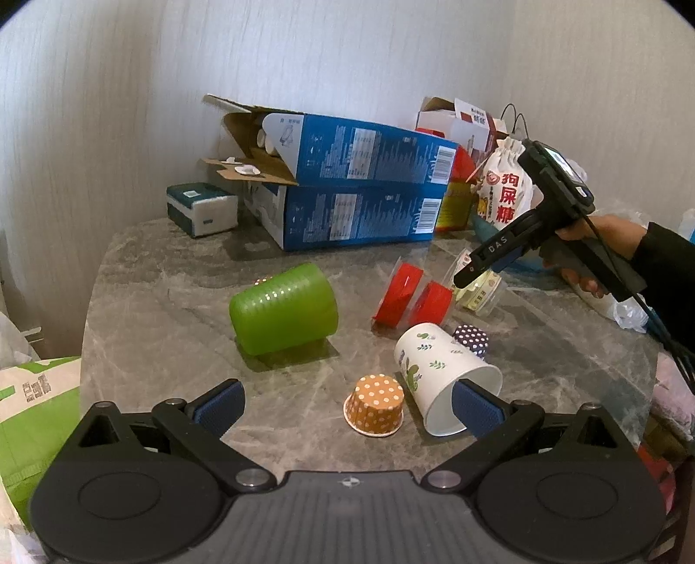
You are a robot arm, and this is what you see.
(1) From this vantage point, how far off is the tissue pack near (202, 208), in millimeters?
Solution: Roughly 461 millimeters from the viewpoint.
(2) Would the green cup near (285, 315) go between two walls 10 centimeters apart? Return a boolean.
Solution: true
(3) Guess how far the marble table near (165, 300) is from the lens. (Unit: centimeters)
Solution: 33.5 centimeters or so.
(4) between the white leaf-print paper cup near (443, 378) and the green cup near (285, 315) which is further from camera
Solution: It would be the green cup.
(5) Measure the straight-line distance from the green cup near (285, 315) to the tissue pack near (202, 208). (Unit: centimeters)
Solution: That's roughly 30.8 centimeters.
